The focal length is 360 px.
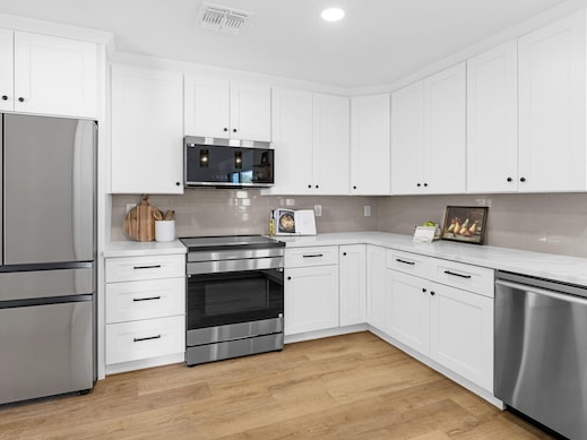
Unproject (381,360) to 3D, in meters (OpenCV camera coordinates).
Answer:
(0.71, 1.13, 2.96)

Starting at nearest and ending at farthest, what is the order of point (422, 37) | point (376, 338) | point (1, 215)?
1. point (1, 215)
2. point (422, 37)
3. point (376, 338)

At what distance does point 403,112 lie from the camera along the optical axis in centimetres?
357

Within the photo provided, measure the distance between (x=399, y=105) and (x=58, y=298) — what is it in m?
3.29

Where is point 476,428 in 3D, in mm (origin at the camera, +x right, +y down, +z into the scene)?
(1032, 1176, 2101)

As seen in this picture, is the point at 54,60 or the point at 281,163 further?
the point at 281,163

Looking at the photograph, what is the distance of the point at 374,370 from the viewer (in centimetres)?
278

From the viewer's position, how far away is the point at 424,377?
2.70 m

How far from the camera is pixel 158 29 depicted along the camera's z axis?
8.19 feet

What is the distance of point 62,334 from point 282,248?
5.54 feet

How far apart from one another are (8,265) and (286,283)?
1.98 metres

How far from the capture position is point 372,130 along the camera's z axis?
149 inches

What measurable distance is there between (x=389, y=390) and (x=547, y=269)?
1.23 metres

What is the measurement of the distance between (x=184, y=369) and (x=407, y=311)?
1.82 meters

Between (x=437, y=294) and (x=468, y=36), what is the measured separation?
1.86 metres

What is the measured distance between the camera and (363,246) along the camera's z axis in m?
3.48

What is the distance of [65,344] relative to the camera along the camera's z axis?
228 centimetres

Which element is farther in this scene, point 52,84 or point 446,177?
point 446,177

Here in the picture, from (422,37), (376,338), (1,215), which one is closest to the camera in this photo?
(1,215)

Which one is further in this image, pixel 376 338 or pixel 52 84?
pixel 376 338

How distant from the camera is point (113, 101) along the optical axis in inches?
112

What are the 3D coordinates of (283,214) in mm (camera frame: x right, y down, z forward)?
(-106, -57, 3686)

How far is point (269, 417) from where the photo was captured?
2.15 m
